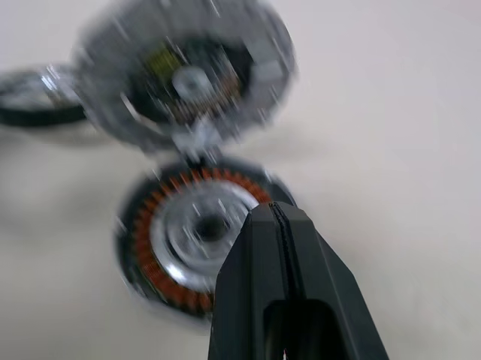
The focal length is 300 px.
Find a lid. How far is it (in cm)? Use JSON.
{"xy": [183, 74], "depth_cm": 13.1}
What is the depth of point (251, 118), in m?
0.159
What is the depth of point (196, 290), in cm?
13.6
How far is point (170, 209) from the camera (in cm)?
15.8
